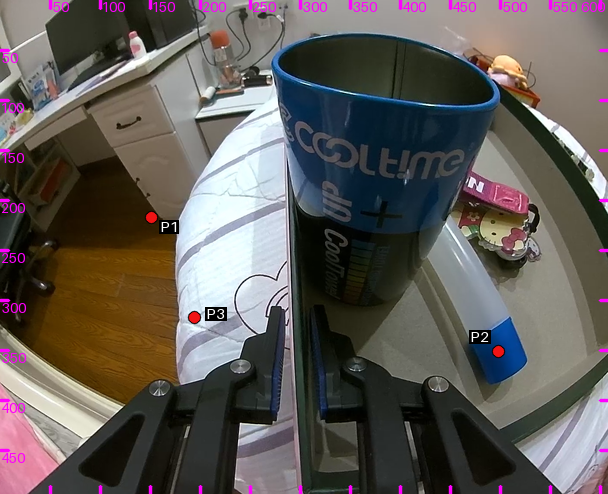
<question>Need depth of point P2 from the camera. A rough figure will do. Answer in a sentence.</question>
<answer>The z-distance from the camera to point P2 is 10 centimeters.</answer>
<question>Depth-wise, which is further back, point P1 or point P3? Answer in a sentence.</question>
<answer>Between point P3 and point P1, the one that lies farther from the camera is point P1.</answer>
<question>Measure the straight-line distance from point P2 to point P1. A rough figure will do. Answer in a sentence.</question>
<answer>The distance from point P2 to point P1 is 136 centimeters.</answer>
